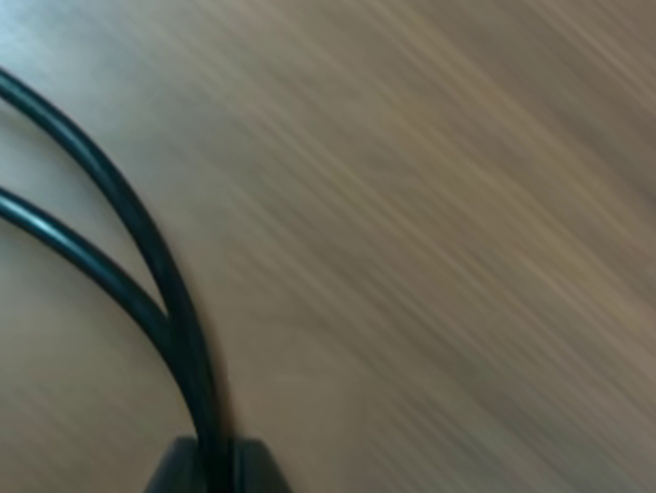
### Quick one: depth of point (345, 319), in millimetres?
109 millimetres

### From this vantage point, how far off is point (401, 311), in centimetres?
11.1 centimetres

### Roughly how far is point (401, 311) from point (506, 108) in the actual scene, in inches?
1.5 inches

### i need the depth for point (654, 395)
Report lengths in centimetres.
12.0 centimetres

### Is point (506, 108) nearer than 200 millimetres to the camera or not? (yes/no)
yes

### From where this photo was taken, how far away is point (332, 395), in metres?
0.107 metres

